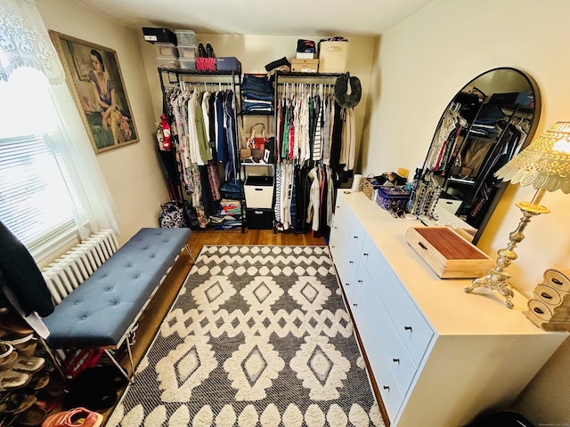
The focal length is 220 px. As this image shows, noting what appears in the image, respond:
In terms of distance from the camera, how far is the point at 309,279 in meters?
2.15

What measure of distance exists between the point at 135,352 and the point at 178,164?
1.89m

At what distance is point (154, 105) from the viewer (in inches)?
106

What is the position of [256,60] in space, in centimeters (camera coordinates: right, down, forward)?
(-32, -174, 253)

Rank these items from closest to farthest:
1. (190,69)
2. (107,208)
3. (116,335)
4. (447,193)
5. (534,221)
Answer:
1. (534,221)
2. (116,335)
3. (447,193)
4. (107,208)
5. (190,69)

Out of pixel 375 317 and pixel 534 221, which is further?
pixel 375 317

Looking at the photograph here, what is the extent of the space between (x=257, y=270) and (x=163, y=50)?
2405 mm

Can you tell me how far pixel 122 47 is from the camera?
2.16 metres

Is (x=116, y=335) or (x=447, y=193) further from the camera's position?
(x=447, y=193)

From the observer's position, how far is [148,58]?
2.49 metres

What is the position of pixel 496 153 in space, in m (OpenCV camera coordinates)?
(1.06, -0.30, 1.12)

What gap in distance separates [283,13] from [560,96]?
72.0 inches

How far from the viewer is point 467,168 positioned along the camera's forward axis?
1.28m

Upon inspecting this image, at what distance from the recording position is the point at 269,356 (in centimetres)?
149

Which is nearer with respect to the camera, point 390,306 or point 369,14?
point 390,306

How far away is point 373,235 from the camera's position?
54.2 inches

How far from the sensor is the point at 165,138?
248cm

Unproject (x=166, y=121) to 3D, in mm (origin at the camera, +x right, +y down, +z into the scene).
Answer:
(-1284, -1003, 2434)

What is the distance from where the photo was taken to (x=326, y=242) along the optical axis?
2.76 metres

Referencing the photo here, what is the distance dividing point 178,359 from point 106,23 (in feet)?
9.20

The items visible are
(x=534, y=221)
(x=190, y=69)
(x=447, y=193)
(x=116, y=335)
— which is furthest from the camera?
(x=190, y=69)

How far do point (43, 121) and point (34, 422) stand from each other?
1613mm

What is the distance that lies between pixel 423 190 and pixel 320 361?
135 centimetres
